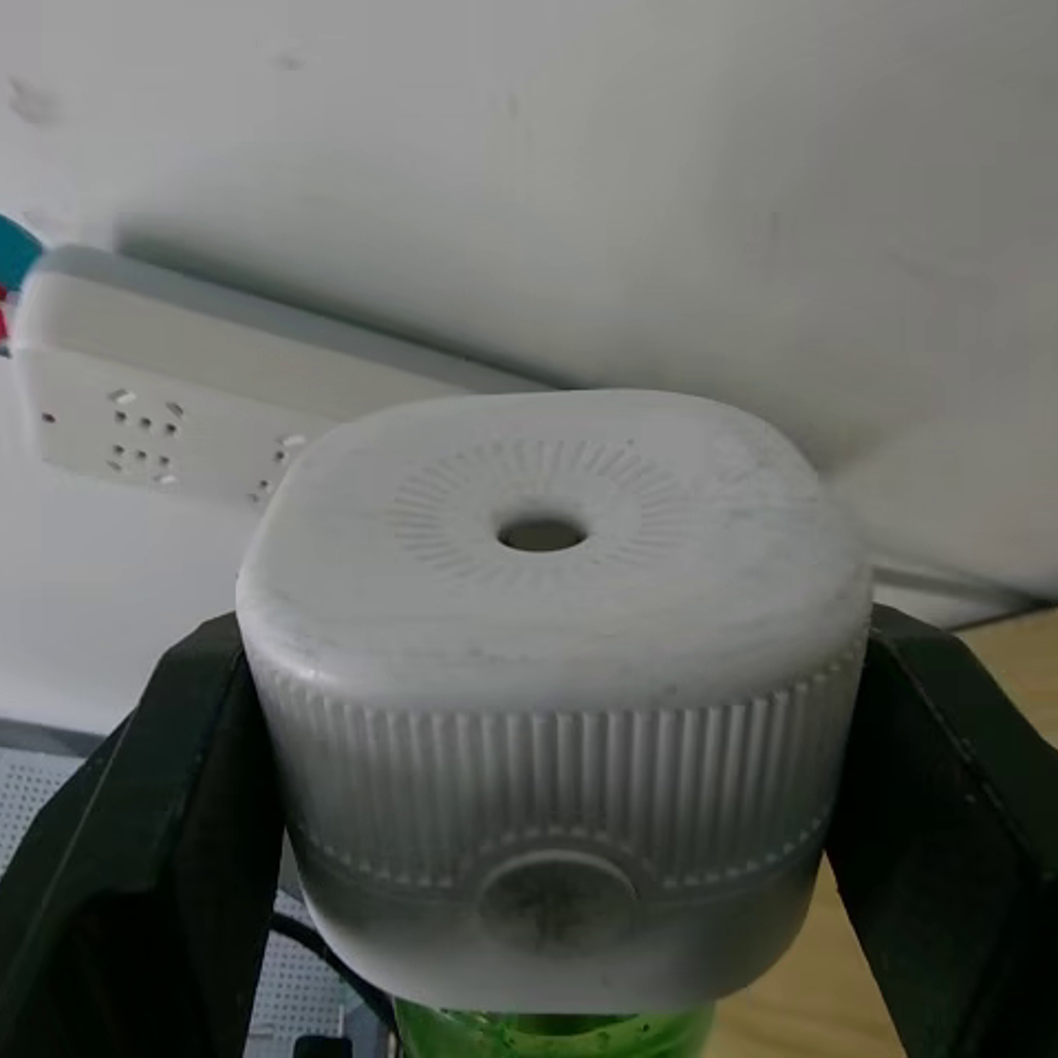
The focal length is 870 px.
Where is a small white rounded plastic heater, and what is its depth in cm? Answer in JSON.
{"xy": [556, 627], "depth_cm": 6.6}
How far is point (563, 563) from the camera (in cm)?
7.5
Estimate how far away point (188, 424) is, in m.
0.214
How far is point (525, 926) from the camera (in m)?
0.071
